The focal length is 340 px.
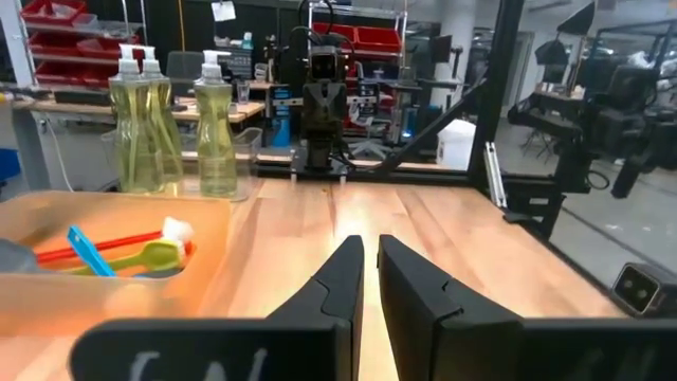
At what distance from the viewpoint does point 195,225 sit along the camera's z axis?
0.459 metres

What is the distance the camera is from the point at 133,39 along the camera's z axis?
14.163ft

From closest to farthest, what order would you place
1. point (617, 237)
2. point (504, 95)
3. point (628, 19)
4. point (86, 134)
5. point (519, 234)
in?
point (519, 234) → point (504, 95) → point (617, 237) → point (86, 134) → point (628, 19)

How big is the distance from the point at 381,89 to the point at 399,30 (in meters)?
0.938

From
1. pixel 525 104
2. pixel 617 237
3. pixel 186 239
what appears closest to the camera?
pixel 186 239

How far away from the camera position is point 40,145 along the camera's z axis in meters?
2.325

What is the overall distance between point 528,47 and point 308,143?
207.11 inches

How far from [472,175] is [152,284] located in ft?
2.251

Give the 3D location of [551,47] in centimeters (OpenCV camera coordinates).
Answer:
(286.7, -199.7, 461.7)

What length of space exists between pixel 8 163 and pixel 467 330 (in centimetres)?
375.3

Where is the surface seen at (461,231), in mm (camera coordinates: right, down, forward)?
(200, 62, 568)

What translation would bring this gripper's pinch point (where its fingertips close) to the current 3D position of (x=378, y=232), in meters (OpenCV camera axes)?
(0.048, 0.042, 0.432)

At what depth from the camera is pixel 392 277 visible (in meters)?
0.085

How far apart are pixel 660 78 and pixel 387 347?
72.3cm

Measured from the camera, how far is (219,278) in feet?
1.312

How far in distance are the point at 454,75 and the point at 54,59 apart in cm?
481.9

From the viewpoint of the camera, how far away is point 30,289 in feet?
0.918

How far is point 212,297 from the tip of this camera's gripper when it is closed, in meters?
0.312

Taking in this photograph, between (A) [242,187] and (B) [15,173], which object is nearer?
(A) [242,187]

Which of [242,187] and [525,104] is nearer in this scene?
[242,187]

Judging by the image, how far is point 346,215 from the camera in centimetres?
59.5

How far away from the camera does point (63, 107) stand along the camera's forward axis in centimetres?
184.6

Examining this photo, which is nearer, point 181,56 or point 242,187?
point 242,187

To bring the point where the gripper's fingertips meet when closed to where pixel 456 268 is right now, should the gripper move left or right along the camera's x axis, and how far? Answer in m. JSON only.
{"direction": "right", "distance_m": 0.145}

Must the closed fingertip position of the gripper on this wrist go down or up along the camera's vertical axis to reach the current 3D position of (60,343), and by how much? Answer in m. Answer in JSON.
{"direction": "down", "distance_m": 0.112}

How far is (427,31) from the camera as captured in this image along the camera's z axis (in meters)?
4.403

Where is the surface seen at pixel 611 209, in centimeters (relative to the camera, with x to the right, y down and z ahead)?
(250.9, 14.2, 313.9)
